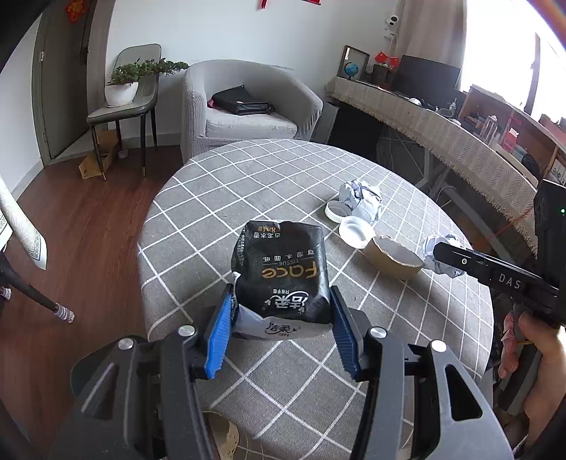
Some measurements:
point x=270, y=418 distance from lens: 0.09 m
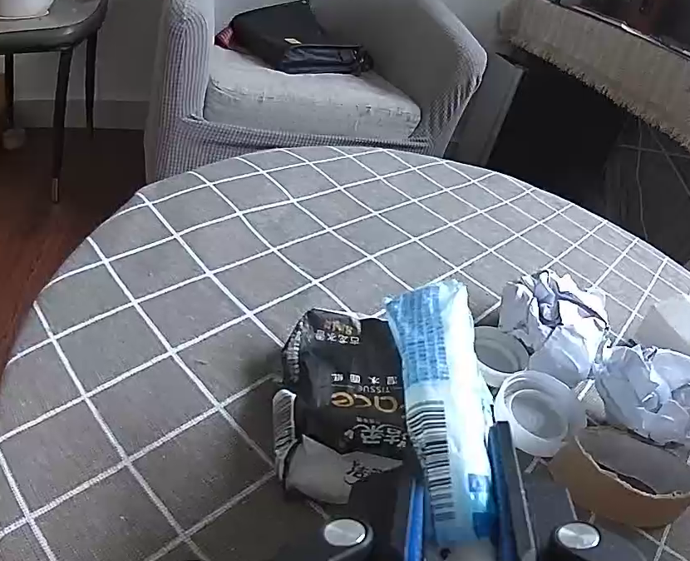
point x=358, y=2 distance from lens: 1.26 m
